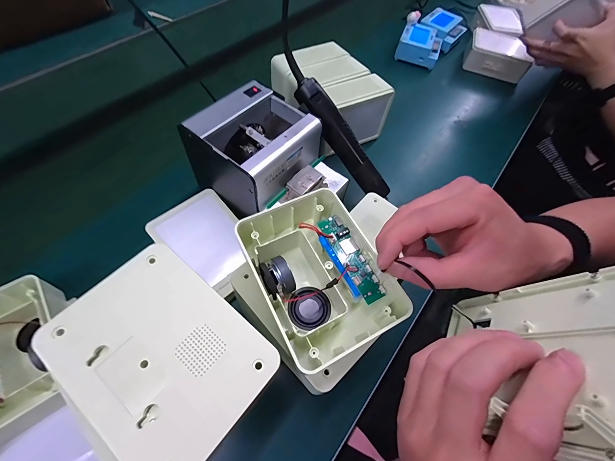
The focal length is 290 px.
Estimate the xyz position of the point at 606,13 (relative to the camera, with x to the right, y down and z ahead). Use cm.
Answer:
(52.9, -38.3, 50.2)

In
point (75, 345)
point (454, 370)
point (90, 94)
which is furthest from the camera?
point (90, 94)

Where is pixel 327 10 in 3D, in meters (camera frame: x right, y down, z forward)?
(0.104, -1.109, 1.434)

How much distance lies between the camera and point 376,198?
1.365ft

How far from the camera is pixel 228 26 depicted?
88.0 centimetres

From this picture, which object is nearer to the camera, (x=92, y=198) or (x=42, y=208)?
(x=42, y=208)

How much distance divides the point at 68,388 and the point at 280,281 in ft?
0.503

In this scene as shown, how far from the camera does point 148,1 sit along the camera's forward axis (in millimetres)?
797

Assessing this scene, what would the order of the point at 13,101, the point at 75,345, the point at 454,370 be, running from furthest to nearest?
the point at 13,101 > the point at 75,345 > the point at 454,370

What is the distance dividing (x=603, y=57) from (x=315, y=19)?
134.1 centimetres

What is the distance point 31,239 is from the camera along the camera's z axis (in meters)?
0.492

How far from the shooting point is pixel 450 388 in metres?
0.147

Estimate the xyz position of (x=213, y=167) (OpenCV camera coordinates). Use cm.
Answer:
(-11.6, -7.8, 35.8)

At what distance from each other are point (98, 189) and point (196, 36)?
0.567 metres

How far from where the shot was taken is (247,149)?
403 mm

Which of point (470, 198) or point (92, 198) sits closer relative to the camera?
point (470, 198)

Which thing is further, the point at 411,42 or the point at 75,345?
the point at 411,42

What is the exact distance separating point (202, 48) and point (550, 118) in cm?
102.1

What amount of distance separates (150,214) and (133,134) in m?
0.190

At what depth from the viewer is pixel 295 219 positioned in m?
0.324

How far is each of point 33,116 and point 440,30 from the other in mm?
907

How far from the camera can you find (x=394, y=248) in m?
0.207

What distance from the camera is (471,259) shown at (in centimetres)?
20.1
